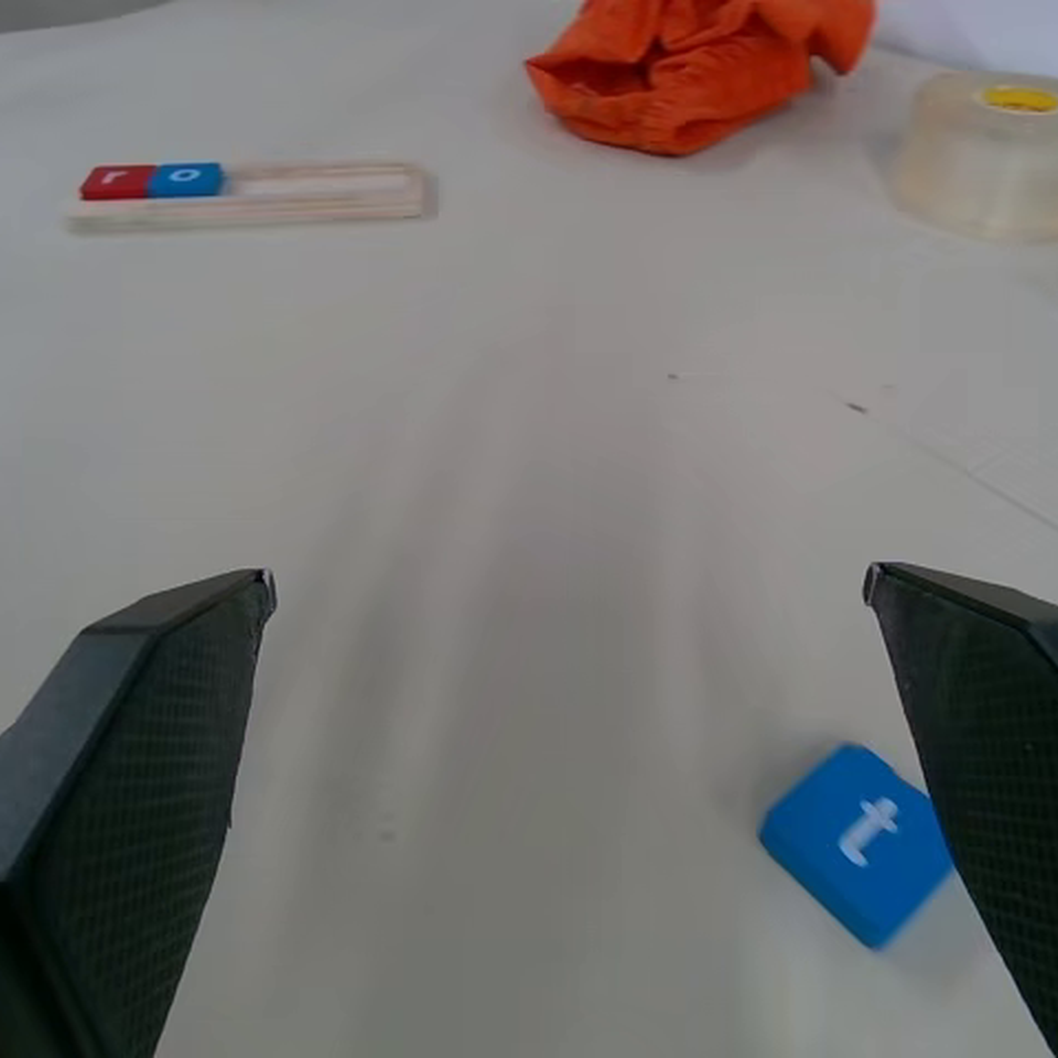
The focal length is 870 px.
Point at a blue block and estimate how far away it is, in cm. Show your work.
Position in the image: (184, 177)
Edges: (150, 180), (223, 180)
Size in the image = 223 − 150 = 73 px
True size ≈ 3.3 cm
Distance from the camera = focal length × true size ÷ size in the image = 870 × 3.3 ÷ 73 = 39.3 cm
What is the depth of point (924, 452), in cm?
26.9
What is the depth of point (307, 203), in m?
0.394
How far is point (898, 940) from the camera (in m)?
0.164
